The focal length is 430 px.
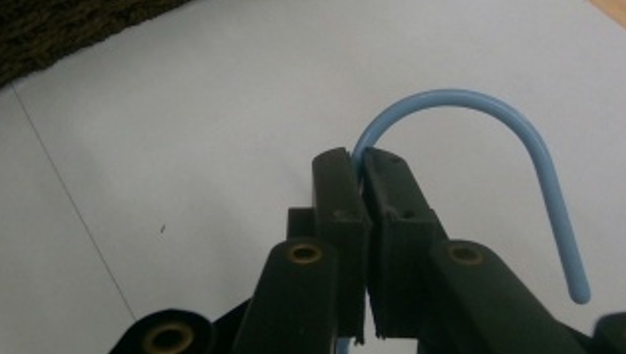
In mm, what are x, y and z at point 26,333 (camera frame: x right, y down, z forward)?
(-114, 62, 174)

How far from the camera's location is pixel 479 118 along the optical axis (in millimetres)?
221

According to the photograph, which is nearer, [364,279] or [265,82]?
[364,279]

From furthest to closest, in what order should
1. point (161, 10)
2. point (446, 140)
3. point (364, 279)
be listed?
point (161, 10)
point (446, 140)
point (364, 279)

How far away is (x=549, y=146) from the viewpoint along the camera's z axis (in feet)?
0.707

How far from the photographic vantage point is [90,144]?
208 mm

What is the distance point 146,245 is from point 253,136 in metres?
0.070

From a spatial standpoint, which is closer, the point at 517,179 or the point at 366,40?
the point at 517,179

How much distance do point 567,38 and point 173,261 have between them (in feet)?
0.797

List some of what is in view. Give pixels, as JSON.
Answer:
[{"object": "hook", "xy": [491, 110]}]

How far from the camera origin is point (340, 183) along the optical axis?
0.289 feet

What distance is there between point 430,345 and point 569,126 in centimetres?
19.4

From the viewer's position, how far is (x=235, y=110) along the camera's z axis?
0.715ft

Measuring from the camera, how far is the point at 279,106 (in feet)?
0.721

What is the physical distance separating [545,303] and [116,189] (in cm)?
19.7

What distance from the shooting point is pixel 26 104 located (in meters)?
0.215

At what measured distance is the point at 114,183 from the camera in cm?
20.0

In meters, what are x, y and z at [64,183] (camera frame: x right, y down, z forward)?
(-0.115, 0.003, 0.199)
